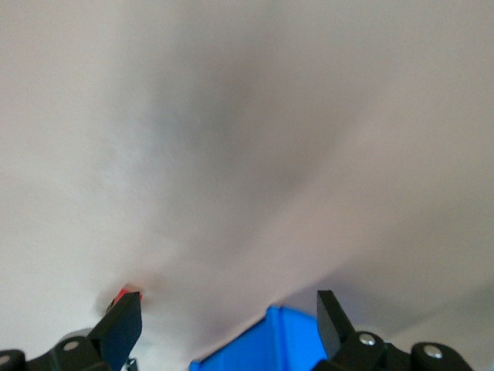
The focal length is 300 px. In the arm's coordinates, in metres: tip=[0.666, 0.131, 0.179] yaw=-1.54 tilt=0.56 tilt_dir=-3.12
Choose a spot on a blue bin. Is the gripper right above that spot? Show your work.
Blue bin: at (283, 342)
Where the gripper would land: (237, 132)
Offset right in the image: about 0.066 m
Offset up in the image: about -0.345 m
Image right, in the arm's axes = (cos(yaw), sin(yaw)) = (cos(-1.54), sin(-1.54)) = (0.031, -1.000)
Image up, in the arm's axes = (-sin(yaw), cos(yaw)) = (1.000, 0.031)
Move = offset right * image right + offset up * image up = 0.066 * (0.031, -1.000) + (-0.345) * (1.000, 0.031) = (-0.343, -0.077) m
Target = tip + move = (0.666, 0.131) + (-0.343, -0.077) = (0.323, 0.054) m
Length of the move = sqrt((-0.343)^2 + (-0.077)^2) = 0.352 m
Lined up (within 0.02 m)? 0.352 >= 0.02, so no
